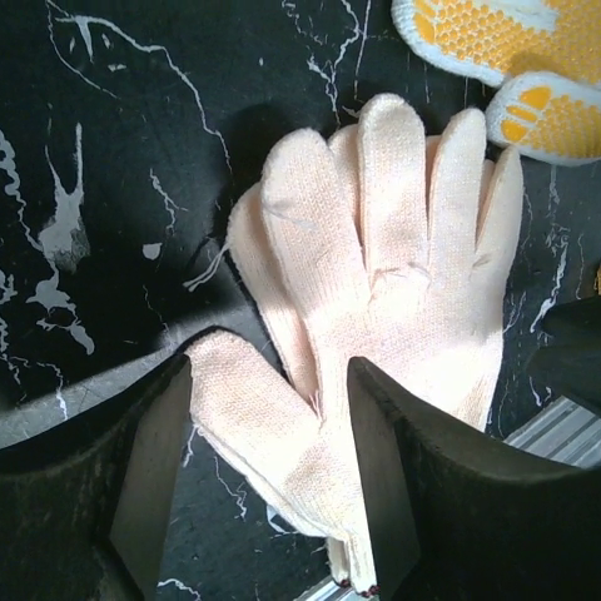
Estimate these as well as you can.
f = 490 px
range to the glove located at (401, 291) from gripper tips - 0.062 metres
